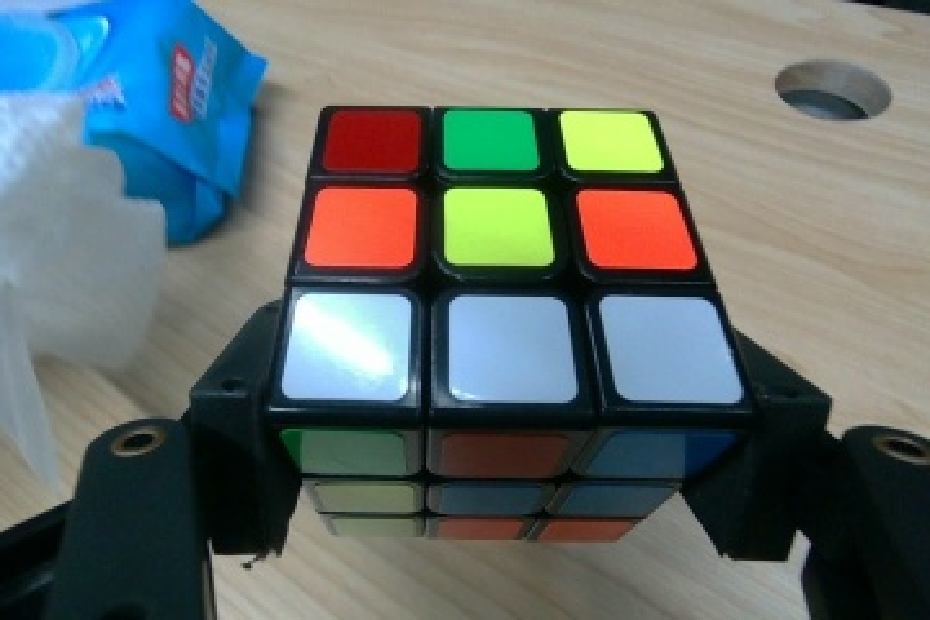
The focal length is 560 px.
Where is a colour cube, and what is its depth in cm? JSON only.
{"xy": [510, 393], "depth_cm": 6.9}
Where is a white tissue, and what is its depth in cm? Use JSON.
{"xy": [29, 241], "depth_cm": 14.6}
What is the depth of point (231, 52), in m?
0.280
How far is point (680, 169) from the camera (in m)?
0.252
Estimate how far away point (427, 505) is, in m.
0.090
